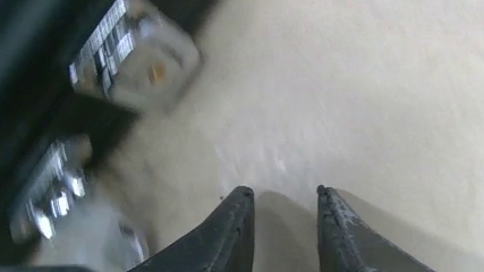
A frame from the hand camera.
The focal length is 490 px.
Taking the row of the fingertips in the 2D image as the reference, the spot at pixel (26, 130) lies above it.
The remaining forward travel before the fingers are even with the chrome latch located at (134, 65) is 2.1 centimeters.
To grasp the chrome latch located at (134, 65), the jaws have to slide left.
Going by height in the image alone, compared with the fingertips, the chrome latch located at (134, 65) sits higher.
